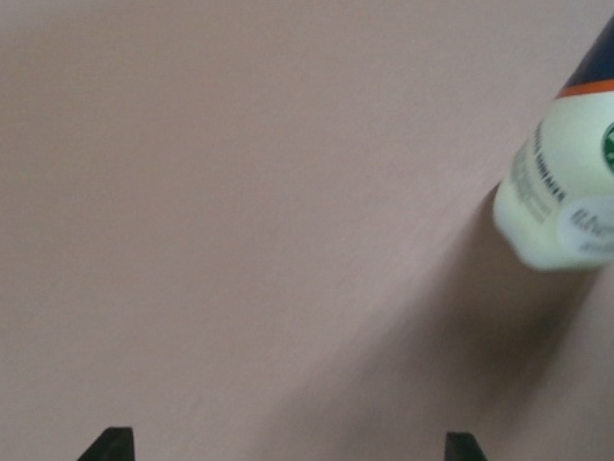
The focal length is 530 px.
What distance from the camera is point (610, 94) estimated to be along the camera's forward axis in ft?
0.577

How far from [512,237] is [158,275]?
190 mm

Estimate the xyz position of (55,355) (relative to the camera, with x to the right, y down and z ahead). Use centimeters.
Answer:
(-12.9, 6.4, 26.9)

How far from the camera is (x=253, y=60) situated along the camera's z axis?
1.113 ft

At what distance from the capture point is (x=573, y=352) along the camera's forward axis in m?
0.266

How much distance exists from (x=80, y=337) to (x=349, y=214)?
15.8 centimetres

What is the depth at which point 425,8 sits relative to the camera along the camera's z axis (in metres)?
0.354

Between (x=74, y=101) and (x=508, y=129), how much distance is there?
26.4 centimetres

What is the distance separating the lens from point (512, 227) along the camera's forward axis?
269mm

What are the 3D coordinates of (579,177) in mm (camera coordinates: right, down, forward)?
(108, -21, 206)

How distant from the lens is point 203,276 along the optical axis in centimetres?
28.5

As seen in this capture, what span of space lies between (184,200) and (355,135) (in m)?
0.107

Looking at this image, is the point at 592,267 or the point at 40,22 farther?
the point at 40,22

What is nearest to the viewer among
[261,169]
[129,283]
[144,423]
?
[144,423]

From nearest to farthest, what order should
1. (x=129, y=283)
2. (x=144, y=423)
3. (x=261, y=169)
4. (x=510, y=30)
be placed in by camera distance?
(x=144, y=423) → (x=129, y=283) → (x=261, y=169) → (x=510, y=30)

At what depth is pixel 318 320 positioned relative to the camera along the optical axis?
275 millimetres

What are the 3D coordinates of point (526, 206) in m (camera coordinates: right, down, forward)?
(0.105, -0.011, 0.249)

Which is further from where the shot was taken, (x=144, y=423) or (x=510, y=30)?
(x=510, y=30)

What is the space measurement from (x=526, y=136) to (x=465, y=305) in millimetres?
115

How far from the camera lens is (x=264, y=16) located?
35.2 centimetres

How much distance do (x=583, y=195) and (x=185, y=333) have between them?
0.198 metres

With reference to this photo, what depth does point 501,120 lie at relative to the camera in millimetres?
321

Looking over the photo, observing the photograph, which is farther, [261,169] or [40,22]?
[40,22]
